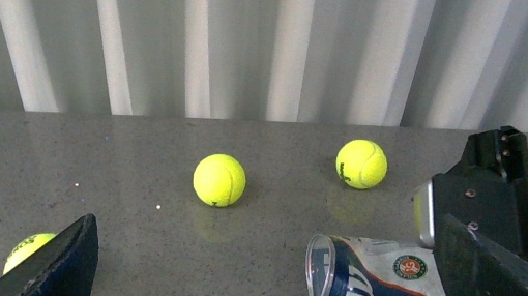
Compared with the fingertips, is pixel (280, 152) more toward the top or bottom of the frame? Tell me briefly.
Pixel (280, 152) is closer to the top edge than the fingertips.
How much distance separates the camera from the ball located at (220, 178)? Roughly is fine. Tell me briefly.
Maybe 51 cm.
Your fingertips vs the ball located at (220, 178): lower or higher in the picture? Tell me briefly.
The fingertips are lower in the picture.
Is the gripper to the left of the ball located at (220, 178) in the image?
no
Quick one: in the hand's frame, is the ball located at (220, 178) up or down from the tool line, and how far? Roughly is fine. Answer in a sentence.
Go 22 cm down.
